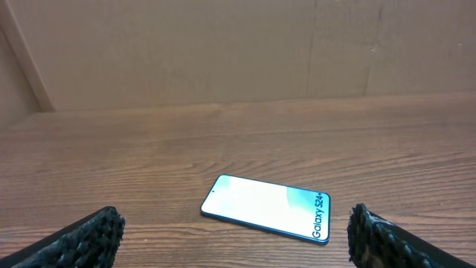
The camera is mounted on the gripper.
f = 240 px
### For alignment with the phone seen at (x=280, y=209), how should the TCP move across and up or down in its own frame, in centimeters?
Go 5.2 cm to the right and 14.3 cm down.

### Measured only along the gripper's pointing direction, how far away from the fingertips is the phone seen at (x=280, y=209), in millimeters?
Still 157 mm.

